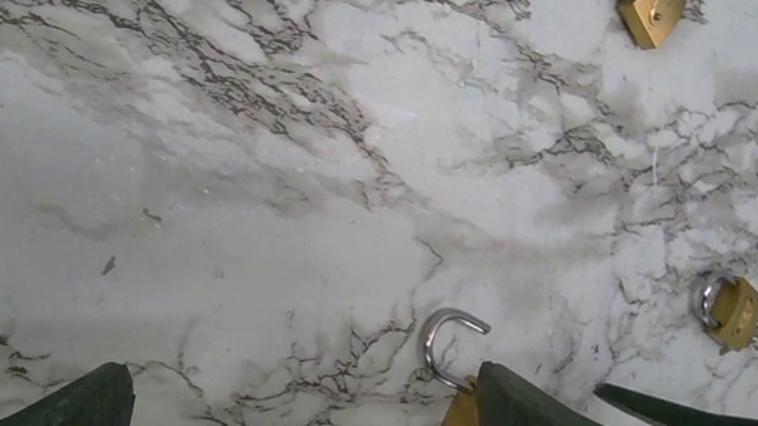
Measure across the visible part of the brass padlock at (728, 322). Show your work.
True span ≈ 4.5 cm
Opposite edges: (728, 273), (728, 350)
Span in pixels = 350 - 273 = 77 px
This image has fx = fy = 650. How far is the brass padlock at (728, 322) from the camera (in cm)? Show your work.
Depth = focal length × true span / span in pixels = 650 × 4.5 / 77 = 38.0 cm
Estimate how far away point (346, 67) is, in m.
0.218
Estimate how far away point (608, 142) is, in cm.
29.5
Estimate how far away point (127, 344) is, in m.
0.199
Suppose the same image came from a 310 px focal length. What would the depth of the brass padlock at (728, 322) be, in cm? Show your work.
Depth = focal length × true span / span in pixels = 310 × 4.5 / 77 = 18.1 cm
